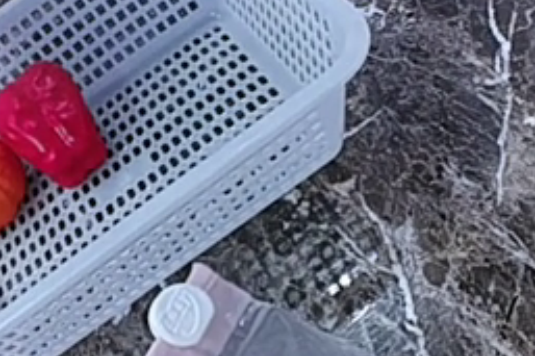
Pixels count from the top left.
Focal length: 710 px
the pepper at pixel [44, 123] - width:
6.1 cm
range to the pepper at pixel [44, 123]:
48.6 cm
